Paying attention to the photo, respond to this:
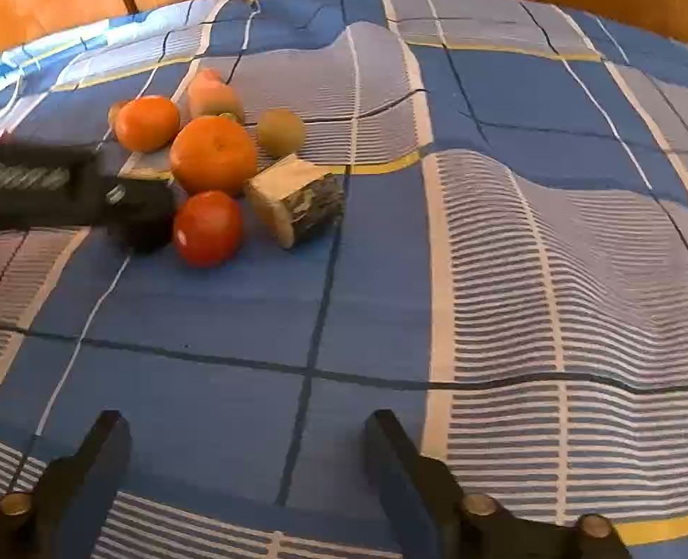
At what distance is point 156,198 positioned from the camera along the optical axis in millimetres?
162

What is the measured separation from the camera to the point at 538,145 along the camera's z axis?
21.0 cm

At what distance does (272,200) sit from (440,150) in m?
0.082

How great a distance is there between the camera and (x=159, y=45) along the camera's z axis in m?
0.329

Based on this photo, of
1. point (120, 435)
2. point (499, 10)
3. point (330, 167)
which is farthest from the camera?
point (499, 10)

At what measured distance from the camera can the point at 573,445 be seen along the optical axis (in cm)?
10.7

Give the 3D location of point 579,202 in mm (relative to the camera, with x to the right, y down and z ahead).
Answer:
(112, -36, 181)

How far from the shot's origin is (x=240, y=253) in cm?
17.3

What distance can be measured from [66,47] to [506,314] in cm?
57.1

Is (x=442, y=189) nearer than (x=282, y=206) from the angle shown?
No

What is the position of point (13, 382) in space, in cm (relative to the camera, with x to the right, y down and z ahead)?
(-13.1, 4.1, 13.5)

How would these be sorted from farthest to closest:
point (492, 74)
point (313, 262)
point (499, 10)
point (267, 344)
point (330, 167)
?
point (499, 10)
point (492, 74)
point (330, 167)
point (313, 262)
point (267, 344)

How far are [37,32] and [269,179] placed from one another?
527 mm

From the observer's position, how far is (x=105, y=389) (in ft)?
0.438

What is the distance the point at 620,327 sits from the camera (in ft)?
0.437

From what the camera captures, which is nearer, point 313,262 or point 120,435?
point 120,435

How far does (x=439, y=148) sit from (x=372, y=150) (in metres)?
0.037

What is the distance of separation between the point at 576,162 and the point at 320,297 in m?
0.156

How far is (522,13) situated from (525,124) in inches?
7.43

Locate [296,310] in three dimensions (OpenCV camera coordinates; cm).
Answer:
(-1.7, 1.1, 15.2)

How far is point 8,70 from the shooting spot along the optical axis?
423 millimetres

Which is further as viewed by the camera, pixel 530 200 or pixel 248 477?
pixel 530 200

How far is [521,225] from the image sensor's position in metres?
0.157
